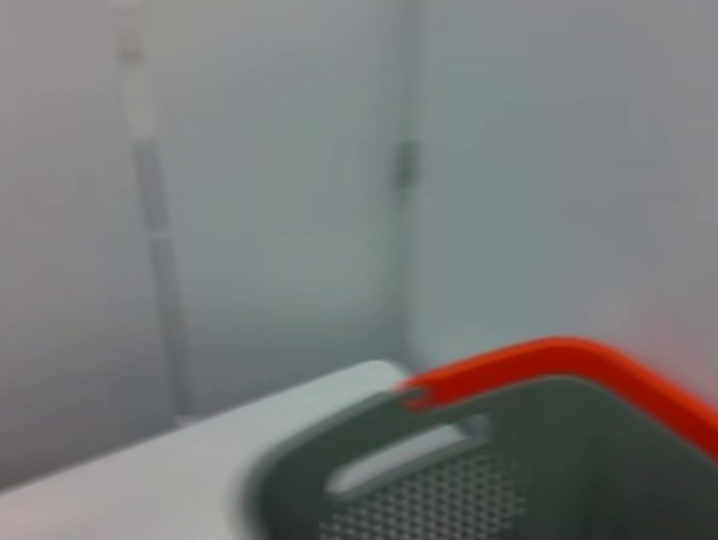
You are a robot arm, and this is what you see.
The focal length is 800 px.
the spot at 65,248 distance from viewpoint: 71.0 centimetres
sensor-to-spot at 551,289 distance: 61.9 centimetres
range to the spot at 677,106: 46.9 centimetres
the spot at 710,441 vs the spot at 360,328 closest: the spot at 710,441
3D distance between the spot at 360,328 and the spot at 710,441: 46.1 centimetres
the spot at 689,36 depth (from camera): 45.0 centimetres
